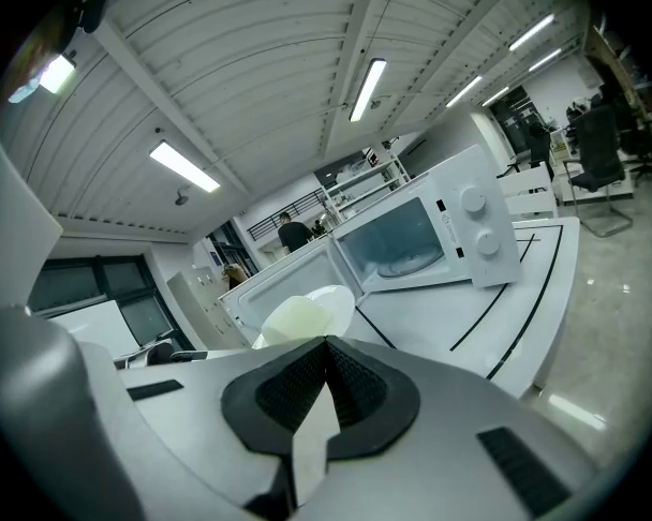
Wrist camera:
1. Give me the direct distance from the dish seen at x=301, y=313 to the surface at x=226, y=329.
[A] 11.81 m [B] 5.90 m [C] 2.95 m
[C] 2.95 m
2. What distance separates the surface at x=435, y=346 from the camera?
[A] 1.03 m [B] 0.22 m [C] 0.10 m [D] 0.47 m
[B] 0.22 m
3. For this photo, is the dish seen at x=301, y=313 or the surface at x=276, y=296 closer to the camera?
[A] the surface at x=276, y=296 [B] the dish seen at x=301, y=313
[B] the dish seen at x=301, y=313
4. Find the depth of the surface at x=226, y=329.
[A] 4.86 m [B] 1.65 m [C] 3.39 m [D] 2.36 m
[D] 2.36 m
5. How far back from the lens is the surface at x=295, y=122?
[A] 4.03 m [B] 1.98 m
[B] 1.98 m
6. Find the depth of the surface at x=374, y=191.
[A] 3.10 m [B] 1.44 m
[A] 3.10 m
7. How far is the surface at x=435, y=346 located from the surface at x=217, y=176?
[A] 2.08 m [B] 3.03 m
[B] 3.03 m
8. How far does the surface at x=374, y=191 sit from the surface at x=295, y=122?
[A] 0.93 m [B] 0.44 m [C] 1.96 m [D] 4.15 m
[C] 1.96 m
